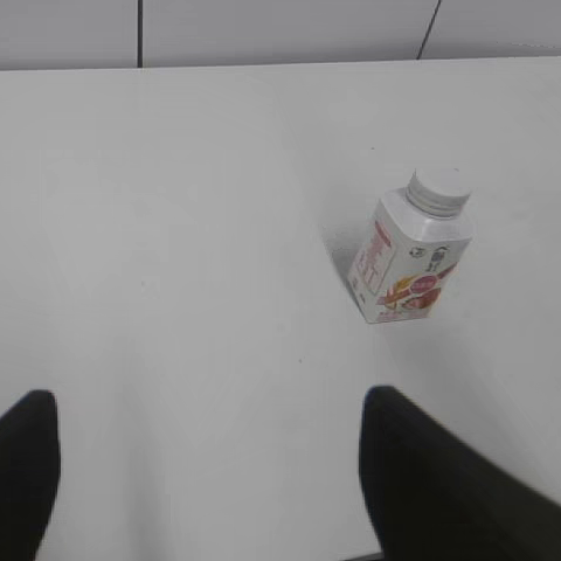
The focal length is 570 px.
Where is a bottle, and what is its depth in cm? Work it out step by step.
Position in the image: (410, 262)
Endpoints: (371, 229), (452, 270)
Apparent size = √((452 − 371)² + (270 − 229)²) = 91 px
True size ≈ 6.4 cm
Depth = focal length × true size / apparent size = 570 × 6.4 / 91 = 40.1 cm
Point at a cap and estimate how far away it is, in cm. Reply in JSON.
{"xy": [440, 191], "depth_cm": 38.2}
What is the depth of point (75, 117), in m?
0.633
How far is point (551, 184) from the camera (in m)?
0.602
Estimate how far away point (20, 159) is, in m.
0.575
